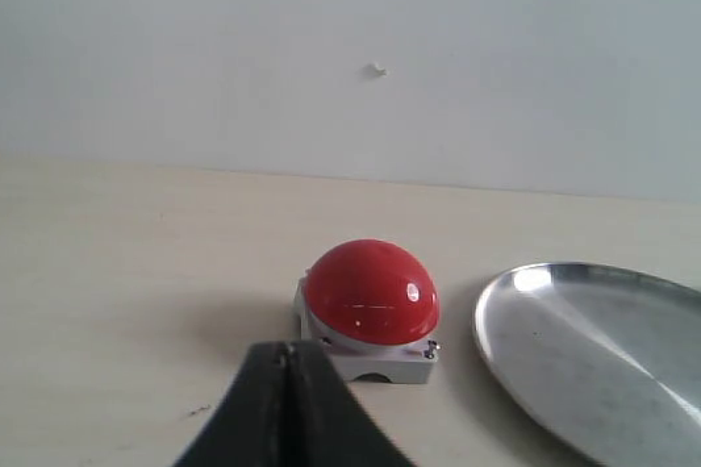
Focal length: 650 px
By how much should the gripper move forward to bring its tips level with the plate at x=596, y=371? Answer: 27.7 cm.
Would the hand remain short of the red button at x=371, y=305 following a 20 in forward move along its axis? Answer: No.
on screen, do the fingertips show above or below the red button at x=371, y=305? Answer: Below.
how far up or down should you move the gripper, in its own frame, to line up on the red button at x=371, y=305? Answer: Down: 11.5 cm.
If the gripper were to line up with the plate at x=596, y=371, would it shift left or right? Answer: Right.
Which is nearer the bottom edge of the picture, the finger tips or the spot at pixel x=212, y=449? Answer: The spot at pixel x=212, y=449.
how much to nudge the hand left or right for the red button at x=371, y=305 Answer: Right: 5.5 cm.
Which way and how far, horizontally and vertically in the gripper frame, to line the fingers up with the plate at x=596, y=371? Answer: Right: 21.4 cm; down: 18.1 cm.
